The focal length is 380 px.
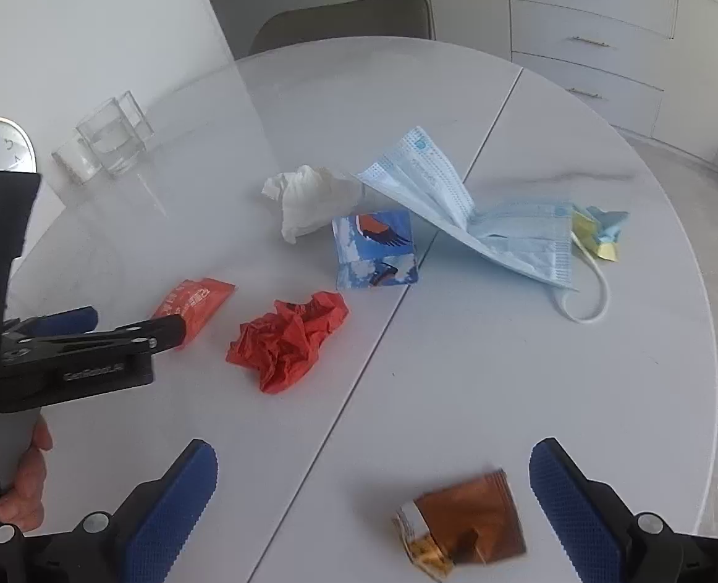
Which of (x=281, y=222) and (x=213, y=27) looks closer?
(x=281, y=222)

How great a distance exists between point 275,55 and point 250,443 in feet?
2.68

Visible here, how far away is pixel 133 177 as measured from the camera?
0.52 meters

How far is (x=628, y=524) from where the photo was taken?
5.6 centimetres

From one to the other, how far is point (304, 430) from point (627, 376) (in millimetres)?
211

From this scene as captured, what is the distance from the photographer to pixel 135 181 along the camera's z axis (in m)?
0.51

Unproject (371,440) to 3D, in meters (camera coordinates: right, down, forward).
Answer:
(0.007, 0.087, 0.211)

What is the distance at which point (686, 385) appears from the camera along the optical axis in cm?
17.9

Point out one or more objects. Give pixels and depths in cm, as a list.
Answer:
- small yellow-and-blue scrap (599, 233): 24.0 cm
- orange packet (198, 304): 28.4 cm
- red wrapper (290, 341): 21.7 cm
- brown wrapper (466, 523): 15.6 cm
- card (374, 248): 24.5 cm

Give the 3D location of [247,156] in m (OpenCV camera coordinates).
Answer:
(-0.139, -0.171, 0.443)

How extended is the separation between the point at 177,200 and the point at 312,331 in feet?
1.00

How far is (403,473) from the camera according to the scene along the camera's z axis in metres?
0.20

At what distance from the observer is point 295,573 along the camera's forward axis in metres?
0.17

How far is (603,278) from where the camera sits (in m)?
0.24

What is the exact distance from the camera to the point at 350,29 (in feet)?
2.33

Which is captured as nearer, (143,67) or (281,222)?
(281,222)

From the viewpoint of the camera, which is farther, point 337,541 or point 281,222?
point 281,222

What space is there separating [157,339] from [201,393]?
8.6 cm
